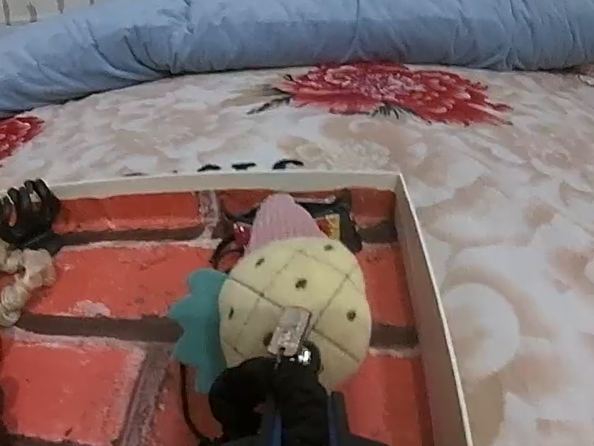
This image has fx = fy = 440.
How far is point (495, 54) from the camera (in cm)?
55.5
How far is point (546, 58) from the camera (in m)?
0.555
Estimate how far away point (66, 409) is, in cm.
17.1
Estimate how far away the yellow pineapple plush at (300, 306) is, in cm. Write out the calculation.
Actual size ≈ 5.4 cm
Edge pixels: (220, 288), (371, 323)
Size in the image = √((371 − 220)² + (323 − 288)²) = 155 px
Depth = focal length × actual size ÷ size in the image = 440 × 5.4 ÷ 155 = 15.3 cm
